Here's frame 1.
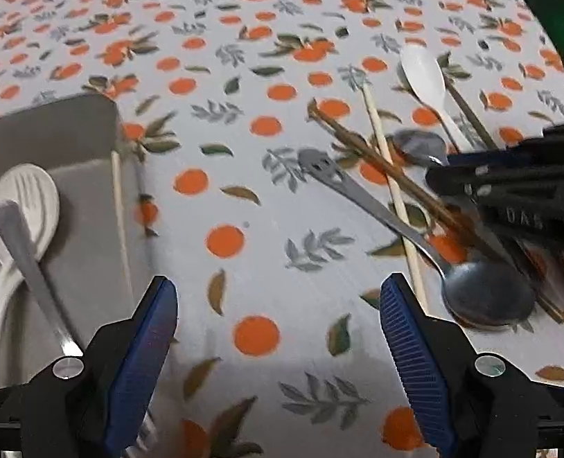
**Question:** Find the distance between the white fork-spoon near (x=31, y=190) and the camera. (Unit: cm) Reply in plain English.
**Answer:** Depth: 21.6 cm.

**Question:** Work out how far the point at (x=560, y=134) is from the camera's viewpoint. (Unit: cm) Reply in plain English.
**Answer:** The depth is 19.8 cm.

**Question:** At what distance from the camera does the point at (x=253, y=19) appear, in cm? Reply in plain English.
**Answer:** I'd estimate 37.8 cm.

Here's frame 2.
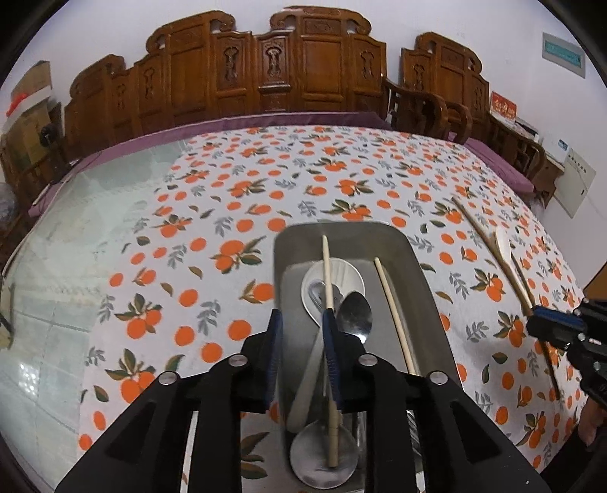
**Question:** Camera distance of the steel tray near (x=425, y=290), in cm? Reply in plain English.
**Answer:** The camera is 17.1 cm from the steel tray near (x=425, y=290).

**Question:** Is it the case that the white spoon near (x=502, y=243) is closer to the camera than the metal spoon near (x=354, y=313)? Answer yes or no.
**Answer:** no

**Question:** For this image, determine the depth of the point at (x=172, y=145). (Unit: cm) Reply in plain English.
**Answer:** Maybe 49.3 cm.

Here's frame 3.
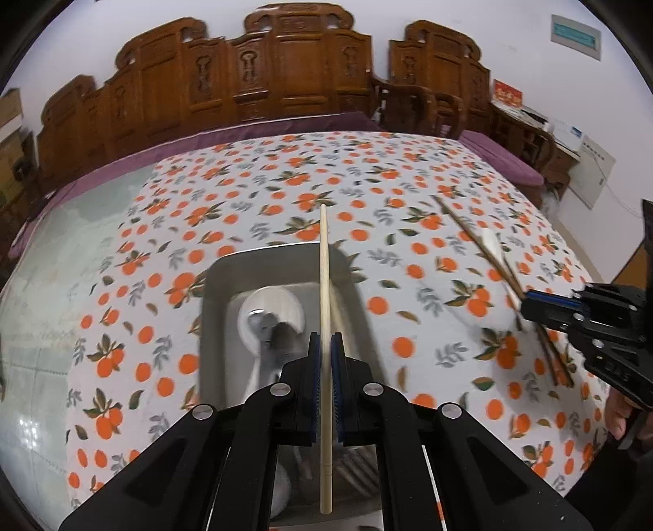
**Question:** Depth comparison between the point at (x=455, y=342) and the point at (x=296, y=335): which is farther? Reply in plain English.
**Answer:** The point at (x=455, y=342) is further.

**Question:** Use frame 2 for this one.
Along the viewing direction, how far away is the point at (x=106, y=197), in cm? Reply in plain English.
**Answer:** Around 35.6 cm.

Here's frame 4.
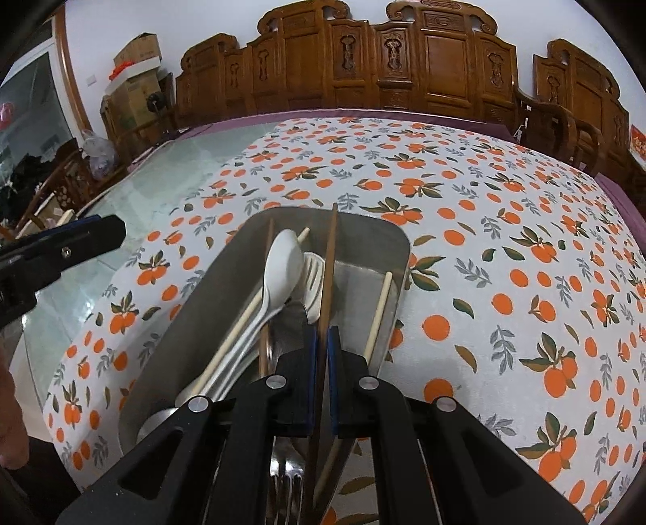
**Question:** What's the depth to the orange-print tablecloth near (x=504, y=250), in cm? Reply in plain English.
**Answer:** Maybe 19.8 cm.

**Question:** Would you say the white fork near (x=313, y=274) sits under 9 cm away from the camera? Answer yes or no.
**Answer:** no

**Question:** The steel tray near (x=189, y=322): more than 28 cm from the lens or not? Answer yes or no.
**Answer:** no

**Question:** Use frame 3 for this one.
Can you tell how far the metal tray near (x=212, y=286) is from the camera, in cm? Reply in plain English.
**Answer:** Depth: 19.8 cm.

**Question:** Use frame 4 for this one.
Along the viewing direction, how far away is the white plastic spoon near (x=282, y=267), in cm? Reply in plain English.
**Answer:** 14.9 cm or so.

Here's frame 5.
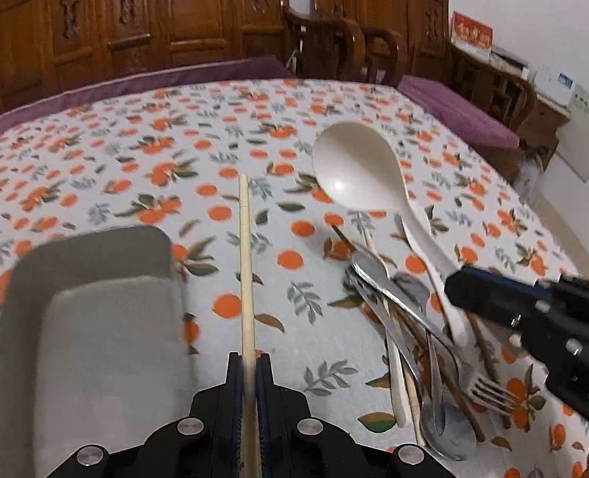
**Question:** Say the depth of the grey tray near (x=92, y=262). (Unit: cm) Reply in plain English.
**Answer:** Looks like 20.3 cm.

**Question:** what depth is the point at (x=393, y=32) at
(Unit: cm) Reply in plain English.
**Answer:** Around 70.6 cm.

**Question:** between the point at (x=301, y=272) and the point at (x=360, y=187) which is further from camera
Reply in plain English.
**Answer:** Looks like the point at (x=301, y=272).

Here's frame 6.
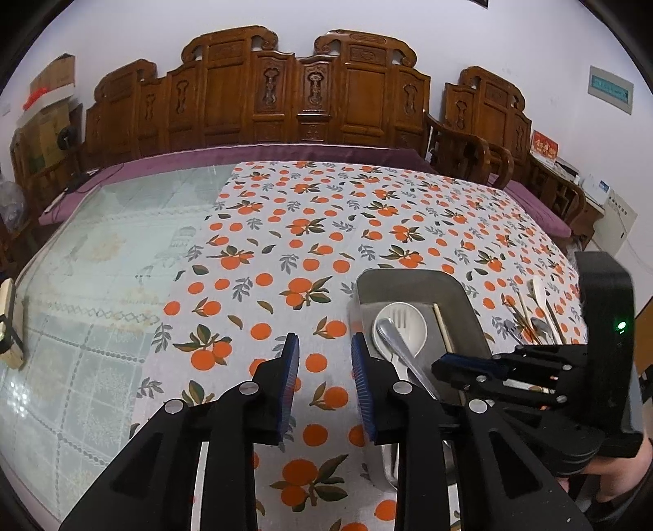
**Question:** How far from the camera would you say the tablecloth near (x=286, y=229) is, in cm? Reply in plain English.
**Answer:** Roughly 38.0 cm.

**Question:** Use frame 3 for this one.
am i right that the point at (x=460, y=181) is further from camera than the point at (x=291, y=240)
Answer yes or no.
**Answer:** yes

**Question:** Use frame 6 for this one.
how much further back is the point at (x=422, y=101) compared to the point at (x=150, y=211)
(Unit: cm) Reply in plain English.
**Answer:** About 59.0 cm.

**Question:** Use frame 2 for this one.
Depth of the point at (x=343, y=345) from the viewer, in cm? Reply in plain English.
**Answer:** It's roughly 9.1 cm from the lens.

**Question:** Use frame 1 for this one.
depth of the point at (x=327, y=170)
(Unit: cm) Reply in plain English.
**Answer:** Roughly 25.6 cm from the viewpoint.

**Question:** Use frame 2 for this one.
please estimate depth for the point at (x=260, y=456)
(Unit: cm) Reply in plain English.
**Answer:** 12.7 cm.

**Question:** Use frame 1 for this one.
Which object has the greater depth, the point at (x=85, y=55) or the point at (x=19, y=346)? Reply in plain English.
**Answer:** That's the point at (x=85, y=55).

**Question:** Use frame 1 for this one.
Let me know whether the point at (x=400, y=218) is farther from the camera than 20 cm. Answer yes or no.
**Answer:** yes

